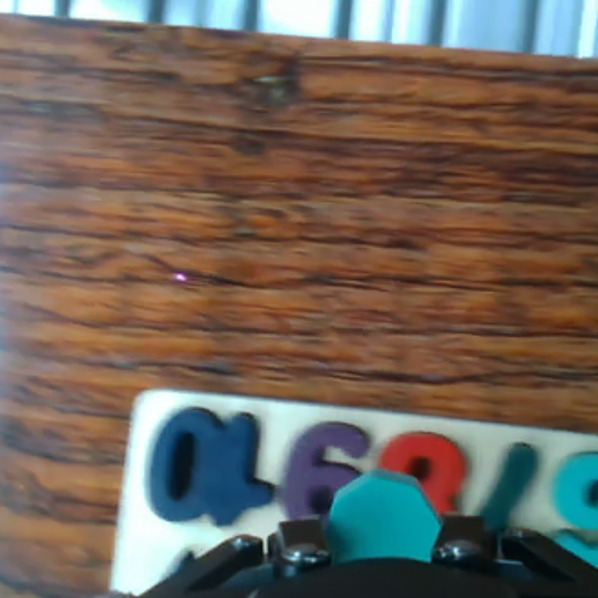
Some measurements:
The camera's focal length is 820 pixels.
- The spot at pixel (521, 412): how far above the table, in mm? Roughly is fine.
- 0 millimeters
